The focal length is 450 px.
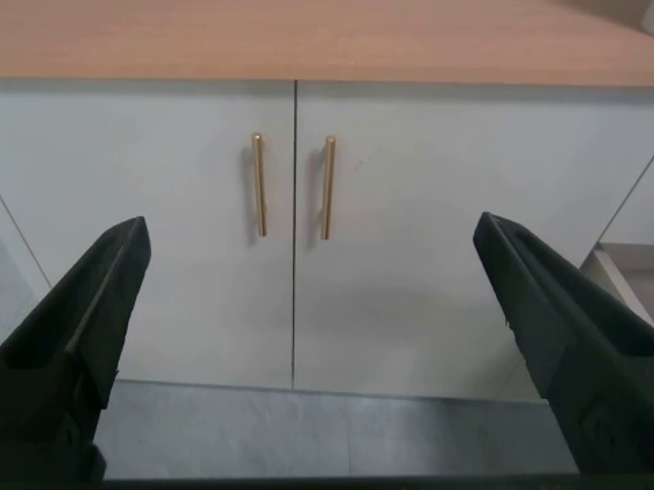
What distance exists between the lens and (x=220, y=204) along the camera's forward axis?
0.549 meters

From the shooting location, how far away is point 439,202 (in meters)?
0.558

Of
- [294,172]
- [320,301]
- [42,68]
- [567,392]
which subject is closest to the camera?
[567,392]

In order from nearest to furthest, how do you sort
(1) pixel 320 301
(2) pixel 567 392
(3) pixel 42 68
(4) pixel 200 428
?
(2) pixel 567 392, (3) pixel 42 68, (1) pixel 320 301, (4) pixel 200 428

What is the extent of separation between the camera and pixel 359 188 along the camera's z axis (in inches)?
21.16

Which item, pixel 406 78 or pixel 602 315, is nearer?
pixel 602 315

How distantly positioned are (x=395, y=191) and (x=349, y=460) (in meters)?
0.615

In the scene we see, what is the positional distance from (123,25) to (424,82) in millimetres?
356

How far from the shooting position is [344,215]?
56.8cm

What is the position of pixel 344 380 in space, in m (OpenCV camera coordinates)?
(0.030, 0.263, 0.855)

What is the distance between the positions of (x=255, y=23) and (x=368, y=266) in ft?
1.140

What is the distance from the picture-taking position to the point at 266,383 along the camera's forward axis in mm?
861

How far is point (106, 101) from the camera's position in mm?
444

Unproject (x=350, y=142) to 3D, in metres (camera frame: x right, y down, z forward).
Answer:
(0.025, -0.114, 0.491)

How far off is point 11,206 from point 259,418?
63.5 cm

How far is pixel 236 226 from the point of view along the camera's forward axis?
0.575 metres

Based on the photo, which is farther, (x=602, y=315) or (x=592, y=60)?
(x=592, y=60)

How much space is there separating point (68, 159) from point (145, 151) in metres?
0.099

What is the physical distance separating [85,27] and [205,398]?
2.453ft

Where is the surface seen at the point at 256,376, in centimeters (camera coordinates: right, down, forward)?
(-13.9, 25.7, 84.4)

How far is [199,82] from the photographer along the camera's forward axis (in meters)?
0.434

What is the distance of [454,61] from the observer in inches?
17.39

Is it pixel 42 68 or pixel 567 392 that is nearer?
pixel 567 392
